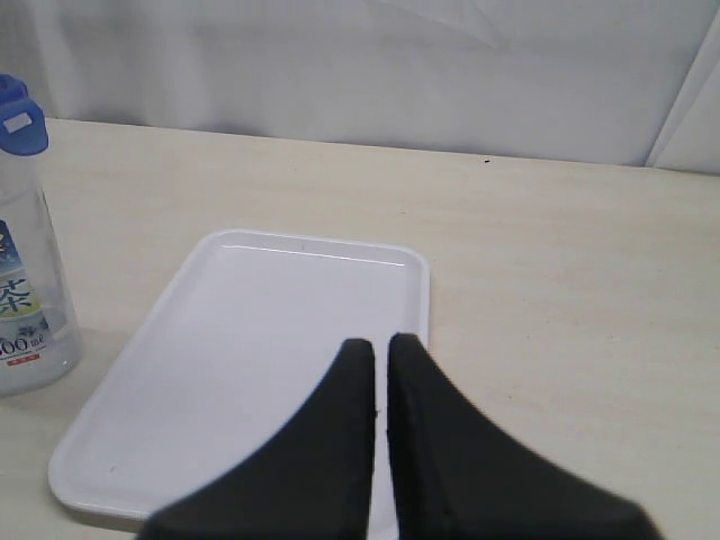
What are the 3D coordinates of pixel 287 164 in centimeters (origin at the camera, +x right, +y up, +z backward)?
(-8.4, 9.8, -65.1)

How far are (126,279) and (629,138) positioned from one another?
0.59 meters

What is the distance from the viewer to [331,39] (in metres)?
0.65

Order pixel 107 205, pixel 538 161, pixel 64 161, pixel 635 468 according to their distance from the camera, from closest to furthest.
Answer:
pixel 635 468
pixel 107 205
pixel 64 161
pixel 538 161

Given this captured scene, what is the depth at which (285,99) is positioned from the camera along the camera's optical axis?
2.282ft

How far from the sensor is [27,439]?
320 mm

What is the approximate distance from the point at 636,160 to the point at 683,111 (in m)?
0.07

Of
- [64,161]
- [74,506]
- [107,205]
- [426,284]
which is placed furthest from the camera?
[64,161]

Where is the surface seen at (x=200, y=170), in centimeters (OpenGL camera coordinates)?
(-17.7, 8.7, -62.3)

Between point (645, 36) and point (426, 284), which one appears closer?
point (426, 284)

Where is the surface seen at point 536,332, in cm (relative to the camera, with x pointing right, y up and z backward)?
(13.5, -6.4, -42.5)

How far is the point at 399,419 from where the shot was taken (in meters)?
0.10

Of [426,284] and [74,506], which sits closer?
[74,506]

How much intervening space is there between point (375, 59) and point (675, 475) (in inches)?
20.13

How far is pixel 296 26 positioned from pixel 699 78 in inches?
17.92

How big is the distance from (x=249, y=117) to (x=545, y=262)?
0.42 metres

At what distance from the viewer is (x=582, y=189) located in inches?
25.14

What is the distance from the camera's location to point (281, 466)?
67 millimetres

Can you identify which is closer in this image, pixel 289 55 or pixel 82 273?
pixel 82 273

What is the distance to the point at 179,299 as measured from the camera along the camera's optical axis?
1.383ft

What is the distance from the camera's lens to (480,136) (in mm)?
697

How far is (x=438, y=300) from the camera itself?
1.476ft

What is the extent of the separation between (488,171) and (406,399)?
1.996 feet
